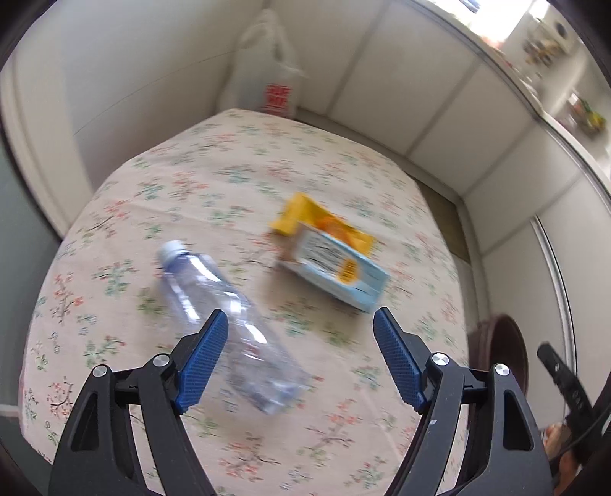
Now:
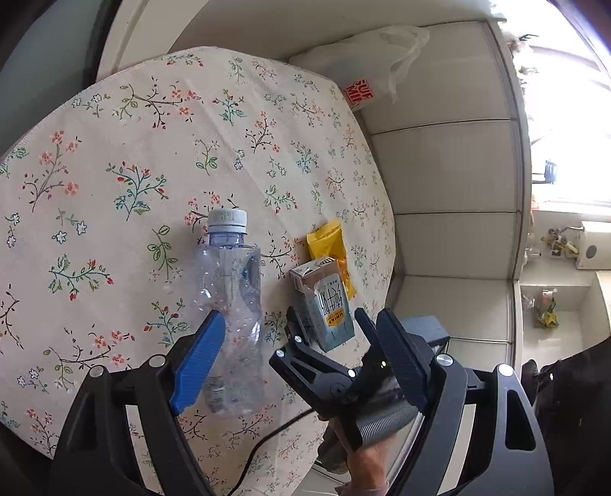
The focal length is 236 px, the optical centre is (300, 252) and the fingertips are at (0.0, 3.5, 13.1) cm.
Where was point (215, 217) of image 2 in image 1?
[158, 258]
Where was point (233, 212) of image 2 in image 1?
[166, 245]
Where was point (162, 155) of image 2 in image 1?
[121, 248]
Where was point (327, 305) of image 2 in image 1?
[327, 265]
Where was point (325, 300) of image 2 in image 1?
[319, 262]
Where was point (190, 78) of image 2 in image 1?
[113, 195]
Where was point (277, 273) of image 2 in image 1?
[263, 270]
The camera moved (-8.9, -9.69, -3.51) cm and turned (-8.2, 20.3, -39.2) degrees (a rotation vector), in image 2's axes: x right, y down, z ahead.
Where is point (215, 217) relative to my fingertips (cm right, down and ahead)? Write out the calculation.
Match in image 1: (158, 258)
Lens distortion: too large to triangulate
Estimated depth: about 16.6 cm
Right of the camera: about -6.4 cm
Down from the camera: about -2.6 cm
Offset = (right, down, depth) - fingertips = (-6.4, -2.6, 16.6) - (0.0, 3.5, 13.1) = (-6.4, -6.1, 3.5) cm
Would closing now pinch that exact spot? no
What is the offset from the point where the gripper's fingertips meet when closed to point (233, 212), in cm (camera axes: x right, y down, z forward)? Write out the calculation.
Match in image 1: (166, 245)
Lens distortion: too large to triangulate
Estimated depth: about 17.1 cm
Right of the camera: about -5.1 cm
Down from the camera: about -3.0 cm
Offset = (right, down, depth) - fingertips = (-5.1, -3.0, 17.1) - (0.0, 3.5, 13.1) = (-5.1, -6.5, 4.0) cm
Would closing now pinch that exact spot? no
